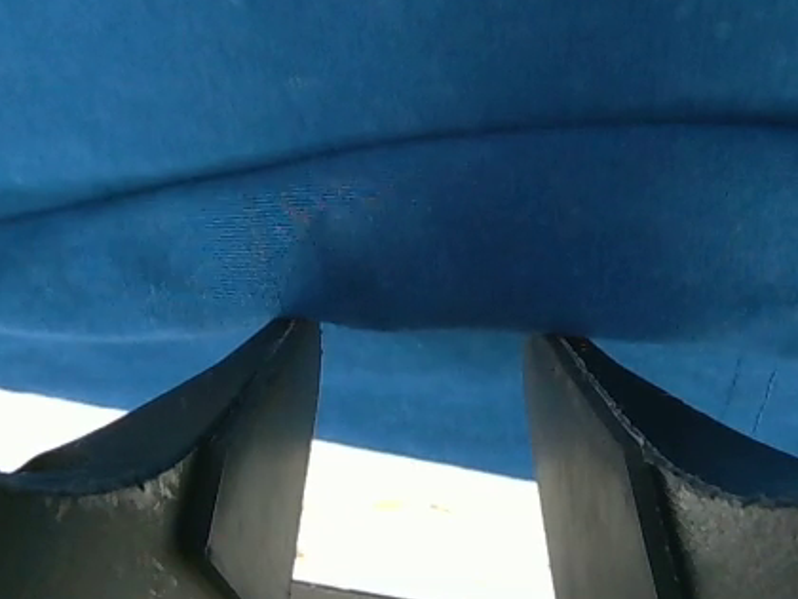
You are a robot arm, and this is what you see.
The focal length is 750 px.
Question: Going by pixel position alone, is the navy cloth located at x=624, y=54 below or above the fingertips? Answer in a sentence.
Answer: In the image, the navy cloth located at x=624, y=54 is above the fingertips.

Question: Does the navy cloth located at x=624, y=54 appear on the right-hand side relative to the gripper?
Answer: yes

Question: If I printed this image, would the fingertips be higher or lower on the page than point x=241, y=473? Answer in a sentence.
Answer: In the image, the fingertips appear higher than point x=241, y=473.

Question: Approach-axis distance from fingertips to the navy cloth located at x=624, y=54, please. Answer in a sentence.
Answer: Along the tool axis, the navy cloth located at x=624, y=54 sits beyond the tool tip by 7 millimetres.

